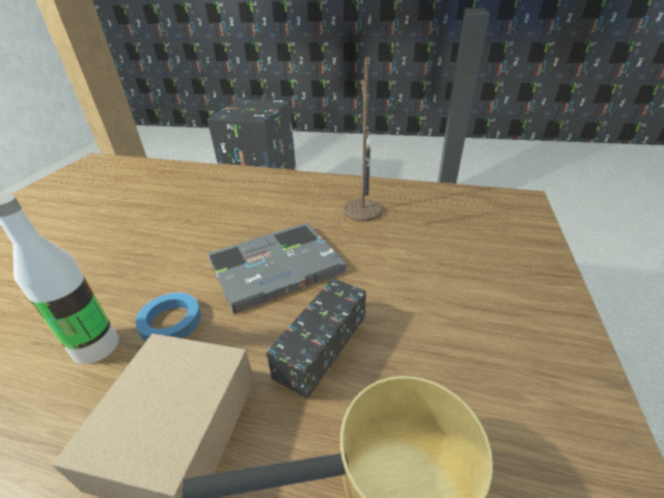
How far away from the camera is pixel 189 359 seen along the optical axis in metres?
0.536

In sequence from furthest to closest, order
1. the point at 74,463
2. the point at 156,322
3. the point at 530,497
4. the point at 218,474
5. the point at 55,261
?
1. the point at 156,322
2. the point at 55,261
3. the point at 530,497
4. the point at 74,463
5. the point at 218,474

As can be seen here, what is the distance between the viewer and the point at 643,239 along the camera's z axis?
1.932 metres

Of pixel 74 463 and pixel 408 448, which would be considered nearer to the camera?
pixel 74 463

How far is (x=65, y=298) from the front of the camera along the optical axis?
553 millimetres

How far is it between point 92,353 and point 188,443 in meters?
0.304

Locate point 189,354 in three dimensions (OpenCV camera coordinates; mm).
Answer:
(-212, 157, 543)

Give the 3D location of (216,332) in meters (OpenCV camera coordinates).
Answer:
(-0.215, 0.155, 0.680)

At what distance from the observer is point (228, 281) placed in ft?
2.483

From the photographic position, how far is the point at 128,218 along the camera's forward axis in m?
1.016

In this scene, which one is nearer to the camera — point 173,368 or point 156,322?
point 173,368

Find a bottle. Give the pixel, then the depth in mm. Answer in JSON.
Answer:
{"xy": [57, 288], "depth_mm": 540}

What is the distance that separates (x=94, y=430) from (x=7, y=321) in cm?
43.8

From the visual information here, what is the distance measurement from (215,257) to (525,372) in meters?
0.648

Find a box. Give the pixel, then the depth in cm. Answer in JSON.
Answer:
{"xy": [273, 266], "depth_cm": 79.4}

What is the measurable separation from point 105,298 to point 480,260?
816 mm

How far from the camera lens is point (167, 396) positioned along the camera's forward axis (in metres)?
0.489

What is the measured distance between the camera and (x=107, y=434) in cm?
45.1

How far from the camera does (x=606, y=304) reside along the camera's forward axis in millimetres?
1566
